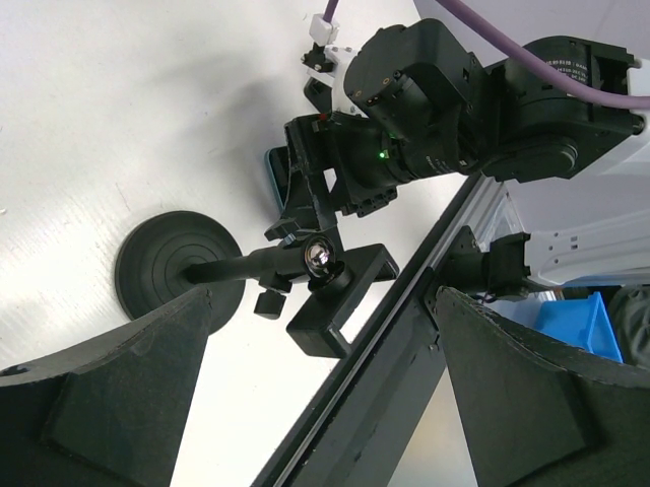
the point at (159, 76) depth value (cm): 35.1
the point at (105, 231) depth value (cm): 30.7
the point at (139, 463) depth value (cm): 9.4
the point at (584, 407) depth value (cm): 6.2
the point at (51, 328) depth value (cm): 27.7
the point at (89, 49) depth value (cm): 31.4
